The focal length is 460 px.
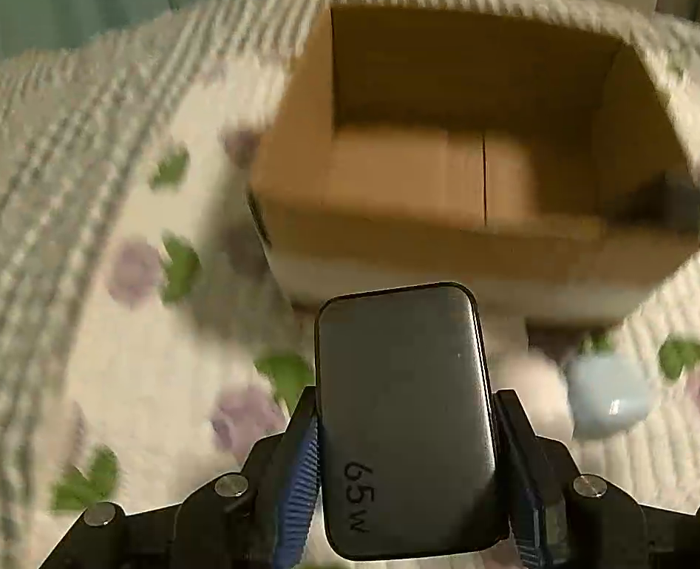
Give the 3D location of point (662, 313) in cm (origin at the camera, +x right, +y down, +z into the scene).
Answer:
(20.9, 2.0, 25.4)

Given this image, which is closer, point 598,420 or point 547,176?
point 598,420

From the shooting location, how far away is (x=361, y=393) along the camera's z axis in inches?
4.25

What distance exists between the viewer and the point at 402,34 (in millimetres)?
284

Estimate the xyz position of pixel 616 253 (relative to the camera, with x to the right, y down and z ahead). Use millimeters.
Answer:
(118, -14, 178)

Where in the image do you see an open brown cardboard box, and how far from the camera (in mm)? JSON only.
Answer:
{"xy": [477, 149], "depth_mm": 334}

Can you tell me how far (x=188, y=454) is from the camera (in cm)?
21.5

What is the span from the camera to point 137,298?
0.24 m

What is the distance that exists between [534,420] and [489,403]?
0.11 metres

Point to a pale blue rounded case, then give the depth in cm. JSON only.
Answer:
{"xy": [610, 397], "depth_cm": 21.0}

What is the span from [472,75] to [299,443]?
304 mm

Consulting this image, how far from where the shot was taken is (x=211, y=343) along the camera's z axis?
0.25 metres

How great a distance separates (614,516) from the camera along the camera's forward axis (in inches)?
2.34

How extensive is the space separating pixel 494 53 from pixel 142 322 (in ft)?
0.95

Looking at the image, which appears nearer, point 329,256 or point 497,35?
point 329,256

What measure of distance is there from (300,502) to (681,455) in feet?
0.77

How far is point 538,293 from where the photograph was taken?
0.21 m

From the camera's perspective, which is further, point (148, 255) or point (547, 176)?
point (547, 176)

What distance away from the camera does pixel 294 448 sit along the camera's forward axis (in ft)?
0.29
